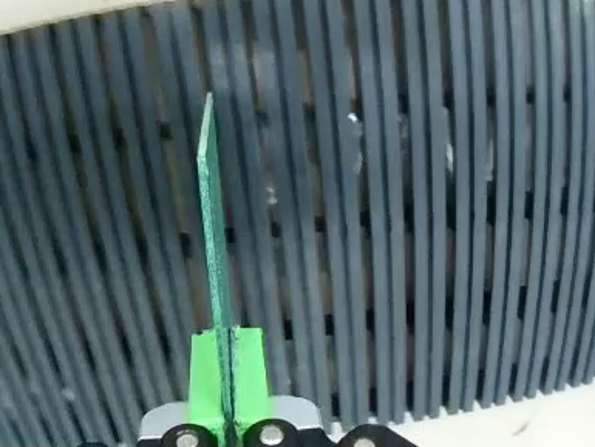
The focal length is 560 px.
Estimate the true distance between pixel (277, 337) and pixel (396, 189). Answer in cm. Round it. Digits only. 7
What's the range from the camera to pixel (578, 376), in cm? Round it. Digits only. 23
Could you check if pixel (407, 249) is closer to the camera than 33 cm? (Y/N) Y.
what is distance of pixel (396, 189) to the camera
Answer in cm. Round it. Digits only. 19
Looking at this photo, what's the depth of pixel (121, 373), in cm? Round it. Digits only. 21
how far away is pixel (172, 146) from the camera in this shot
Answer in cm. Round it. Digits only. 18
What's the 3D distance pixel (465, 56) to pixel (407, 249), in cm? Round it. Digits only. 7
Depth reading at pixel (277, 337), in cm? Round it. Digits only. 21
